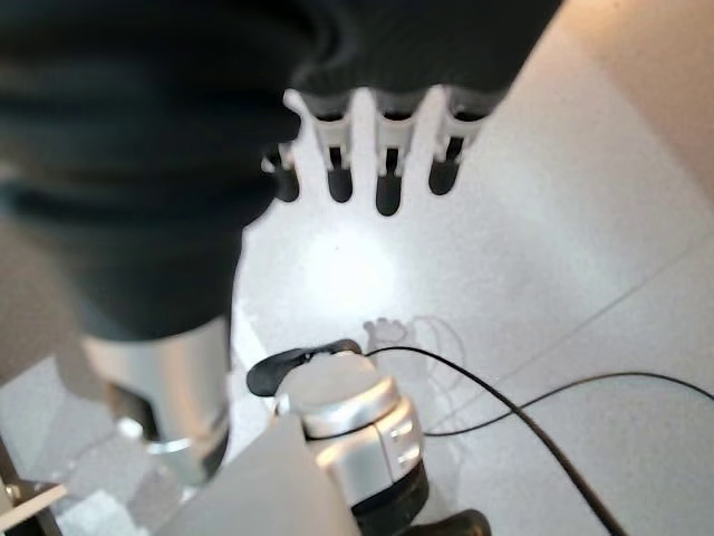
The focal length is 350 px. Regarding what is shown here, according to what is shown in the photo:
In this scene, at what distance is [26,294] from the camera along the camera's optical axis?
66.5 centimetres

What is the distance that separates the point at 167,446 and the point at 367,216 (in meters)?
0.586

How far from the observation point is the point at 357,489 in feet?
0.767

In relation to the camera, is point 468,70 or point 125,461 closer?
point 468,70

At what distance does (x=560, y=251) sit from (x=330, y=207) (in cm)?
40.5

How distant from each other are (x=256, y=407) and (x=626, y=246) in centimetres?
67.6

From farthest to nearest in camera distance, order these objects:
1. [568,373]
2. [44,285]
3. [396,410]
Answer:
[44,285] → [568,373] → [396,410]

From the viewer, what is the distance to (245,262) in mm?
637

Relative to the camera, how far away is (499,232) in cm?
61.9

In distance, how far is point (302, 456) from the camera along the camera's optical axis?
0.196 m

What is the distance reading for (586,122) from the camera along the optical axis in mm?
625

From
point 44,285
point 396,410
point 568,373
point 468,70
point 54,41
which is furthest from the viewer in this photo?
point 44,285

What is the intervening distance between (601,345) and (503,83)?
0.645 m

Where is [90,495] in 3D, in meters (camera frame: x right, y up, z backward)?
(-0.429, -0.360, -0.604)

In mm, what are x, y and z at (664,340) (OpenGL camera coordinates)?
(527, -90, -577)

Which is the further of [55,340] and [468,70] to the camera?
[55,340]

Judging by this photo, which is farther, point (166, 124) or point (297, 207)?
point (297, 207)

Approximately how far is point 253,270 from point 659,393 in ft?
2.305

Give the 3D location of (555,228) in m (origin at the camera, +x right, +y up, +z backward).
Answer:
(0.368, 0.098, -0.611)

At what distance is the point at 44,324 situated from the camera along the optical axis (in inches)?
25.72

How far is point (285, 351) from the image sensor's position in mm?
602

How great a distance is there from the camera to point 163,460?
8.9cm

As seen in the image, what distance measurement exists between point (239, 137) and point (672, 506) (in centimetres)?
81.9
